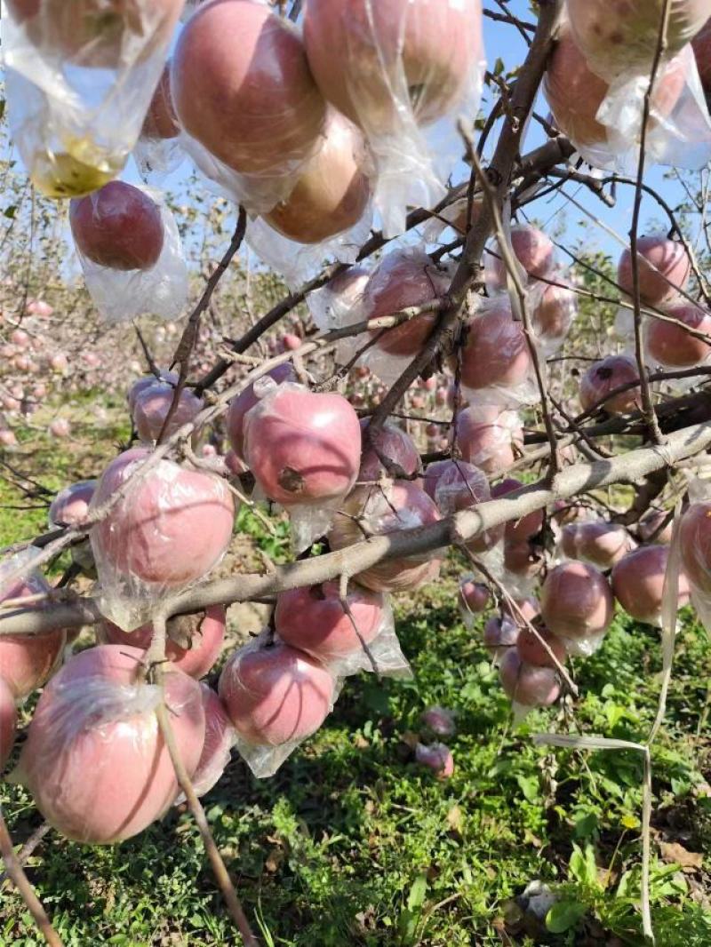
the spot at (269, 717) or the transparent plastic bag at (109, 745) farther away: The spot at (269, 717).
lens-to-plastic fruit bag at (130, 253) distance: 61.5cm.
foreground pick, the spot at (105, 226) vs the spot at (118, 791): The spot at (118, 791).
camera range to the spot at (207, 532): 51.1cm.
